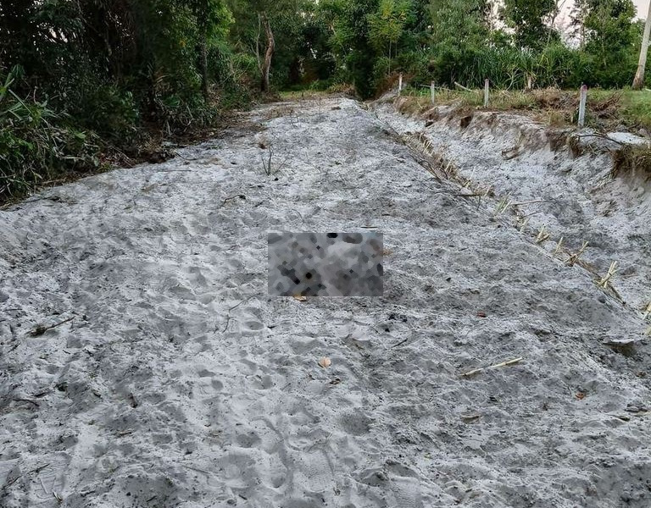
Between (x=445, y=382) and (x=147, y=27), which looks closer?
(x=445, y=382)

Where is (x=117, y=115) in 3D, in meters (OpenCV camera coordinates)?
(-2.41, -1.60, 5.83)

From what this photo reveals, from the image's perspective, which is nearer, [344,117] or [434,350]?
[434,350]

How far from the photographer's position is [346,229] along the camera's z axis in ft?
12.8

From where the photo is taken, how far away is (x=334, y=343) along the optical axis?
8.30 feet

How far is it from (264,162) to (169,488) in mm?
4168

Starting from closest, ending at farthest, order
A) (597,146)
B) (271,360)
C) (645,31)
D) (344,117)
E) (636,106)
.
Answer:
(271,360) < (597,146) < (636,106) < (344,117) < (645,31)

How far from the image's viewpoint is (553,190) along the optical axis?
5180 millimetres

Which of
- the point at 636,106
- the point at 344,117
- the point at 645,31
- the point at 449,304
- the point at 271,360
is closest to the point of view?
the point at 271,360

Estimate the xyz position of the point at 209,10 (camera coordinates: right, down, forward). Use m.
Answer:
(-1.78, -3.75, 7.76)

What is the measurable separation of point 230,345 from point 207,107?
20.8ft

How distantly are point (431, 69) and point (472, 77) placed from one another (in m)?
1.57

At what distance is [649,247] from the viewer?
3.96 metres

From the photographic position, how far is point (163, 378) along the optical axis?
2227 millimetres

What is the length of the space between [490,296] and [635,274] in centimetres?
147

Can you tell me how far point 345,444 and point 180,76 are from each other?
22.2 feet

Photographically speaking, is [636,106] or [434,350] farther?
[636,106]

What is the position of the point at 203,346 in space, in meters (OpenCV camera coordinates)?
(-0.60, 0.46, 2.48)

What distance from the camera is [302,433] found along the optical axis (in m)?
1.94

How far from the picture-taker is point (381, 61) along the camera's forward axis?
50.4 ft

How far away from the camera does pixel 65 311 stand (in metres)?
2.74

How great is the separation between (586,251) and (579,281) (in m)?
1.16

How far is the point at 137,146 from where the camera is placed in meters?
5.94
